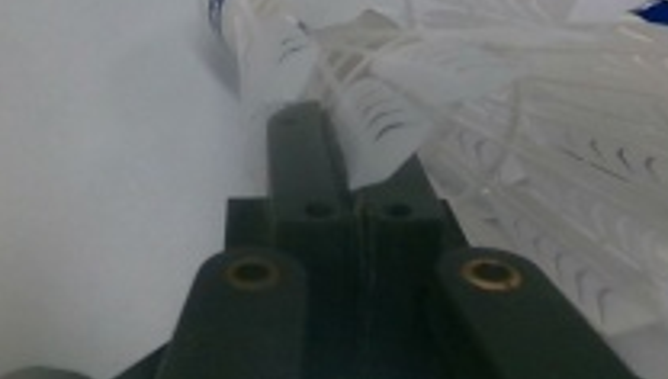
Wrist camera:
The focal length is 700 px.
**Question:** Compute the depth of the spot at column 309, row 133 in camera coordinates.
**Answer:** 9.9 cm

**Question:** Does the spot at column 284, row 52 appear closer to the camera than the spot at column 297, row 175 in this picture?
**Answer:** no

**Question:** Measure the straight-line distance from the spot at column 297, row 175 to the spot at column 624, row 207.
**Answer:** 5.2 cm

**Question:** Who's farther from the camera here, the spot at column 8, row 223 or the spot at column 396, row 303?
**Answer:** the spot at column 8, row 223

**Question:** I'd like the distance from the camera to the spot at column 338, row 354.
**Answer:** 8.2 cm

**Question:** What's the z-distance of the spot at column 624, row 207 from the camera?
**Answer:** 10.9 cm

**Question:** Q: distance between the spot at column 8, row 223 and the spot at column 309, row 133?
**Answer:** 8.2 cm

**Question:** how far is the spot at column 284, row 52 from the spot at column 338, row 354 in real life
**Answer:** 6.0 cm

